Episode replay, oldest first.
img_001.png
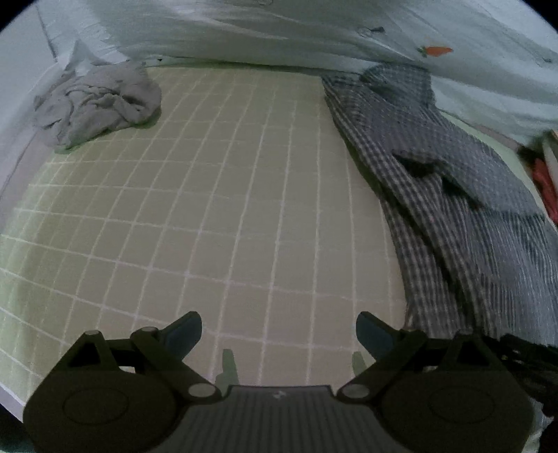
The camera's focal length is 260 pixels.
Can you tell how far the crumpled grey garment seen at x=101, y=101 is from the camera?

Approximately 302 mm.

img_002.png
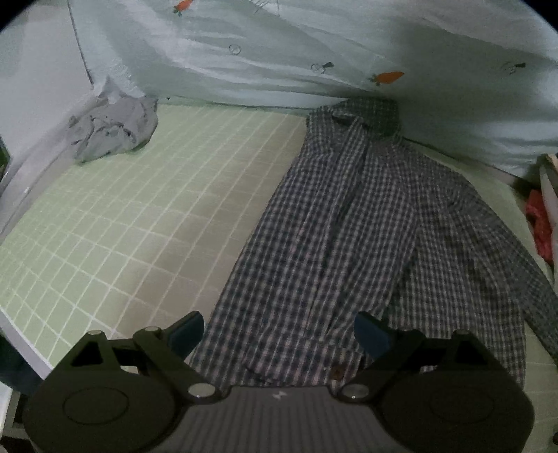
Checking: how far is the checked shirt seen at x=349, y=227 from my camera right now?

303 mm.

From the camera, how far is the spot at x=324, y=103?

Estimated at 528 mm.

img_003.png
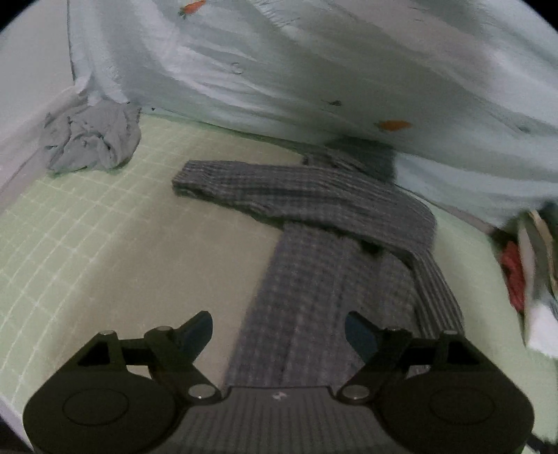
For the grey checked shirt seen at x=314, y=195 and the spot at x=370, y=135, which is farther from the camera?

The spot at x=370, y=135 is farther.

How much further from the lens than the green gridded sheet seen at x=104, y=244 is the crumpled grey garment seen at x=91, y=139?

Around 96 mm deeper.

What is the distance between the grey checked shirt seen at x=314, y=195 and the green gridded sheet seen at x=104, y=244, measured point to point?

Close to 325 mm.

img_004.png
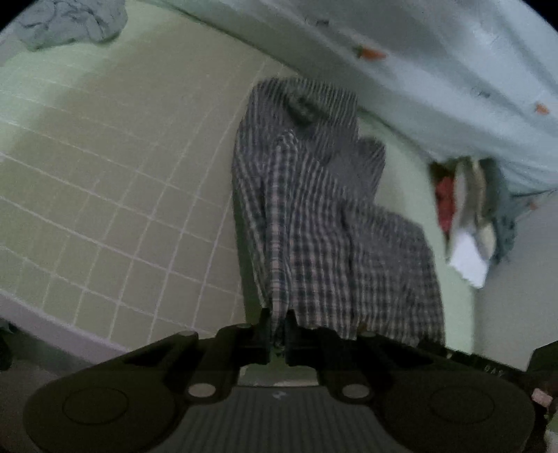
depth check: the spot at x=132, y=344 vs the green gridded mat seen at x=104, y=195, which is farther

The farther one is the green gridded mat seen at x=104, y=195.

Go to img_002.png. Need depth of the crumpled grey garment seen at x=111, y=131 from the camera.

Approximately 465 mm.

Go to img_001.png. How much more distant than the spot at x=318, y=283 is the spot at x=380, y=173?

My estimate is 66 mm.

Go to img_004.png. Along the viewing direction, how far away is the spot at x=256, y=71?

Somewhere near 458 mm.

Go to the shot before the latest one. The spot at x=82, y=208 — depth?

Estimated at 328 mm.

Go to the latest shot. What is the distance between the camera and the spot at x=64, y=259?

189 mm, roughly.

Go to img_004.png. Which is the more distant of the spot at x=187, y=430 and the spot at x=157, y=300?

It's the spot at x=157, y=300.

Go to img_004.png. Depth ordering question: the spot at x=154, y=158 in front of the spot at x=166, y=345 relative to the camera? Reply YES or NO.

NO.

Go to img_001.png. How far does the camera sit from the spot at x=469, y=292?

Maybe 214 mm.

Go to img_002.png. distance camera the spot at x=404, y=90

426 mm, roughly.

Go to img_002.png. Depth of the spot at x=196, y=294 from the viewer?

Close to 263 mm.

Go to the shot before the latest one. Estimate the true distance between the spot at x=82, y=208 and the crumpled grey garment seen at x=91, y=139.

Approximately 188 mm.

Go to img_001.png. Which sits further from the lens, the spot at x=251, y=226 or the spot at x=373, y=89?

I think the spot at x=373, y=89.

